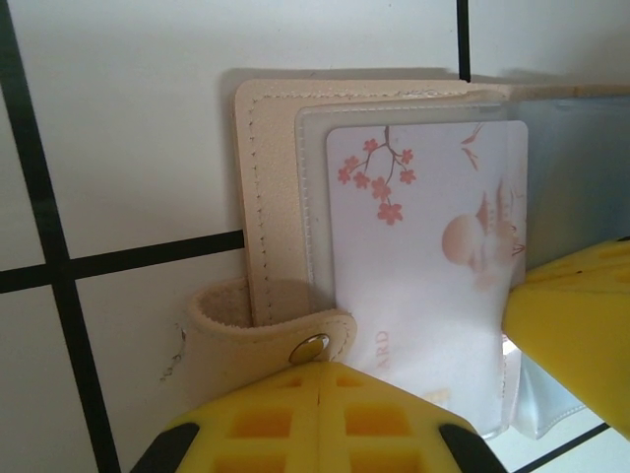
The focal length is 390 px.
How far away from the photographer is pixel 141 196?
7.5cm

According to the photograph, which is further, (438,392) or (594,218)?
(594,218)

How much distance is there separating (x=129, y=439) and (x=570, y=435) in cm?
15.1

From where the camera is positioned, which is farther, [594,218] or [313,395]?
[594,218]

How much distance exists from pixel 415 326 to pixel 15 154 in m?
0.090

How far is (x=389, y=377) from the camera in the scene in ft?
0.312

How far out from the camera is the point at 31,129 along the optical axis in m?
0.067

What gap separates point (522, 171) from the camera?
4.01 inches

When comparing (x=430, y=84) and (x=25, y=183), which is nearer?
(x=25, y=183)

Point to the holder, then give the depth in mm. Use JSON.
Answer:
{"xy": [268, 177], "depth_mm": 82}

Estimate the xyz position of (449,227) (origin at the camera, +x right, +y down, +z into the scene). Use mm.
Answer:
(33, -3, 95)

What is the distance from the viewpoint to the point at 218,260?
0.271 feet

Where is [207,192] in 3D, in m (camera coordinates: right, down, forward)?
(-0.022, -0.009, 0.080)

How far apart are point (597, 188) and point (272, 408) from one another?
0.119m

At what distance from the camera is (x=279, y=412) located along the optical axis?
2.78 inches

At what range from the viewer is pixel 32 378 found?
7.2 cm

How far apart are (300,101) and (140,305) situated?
5.4cm

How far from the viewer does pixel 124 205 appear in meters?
0.074
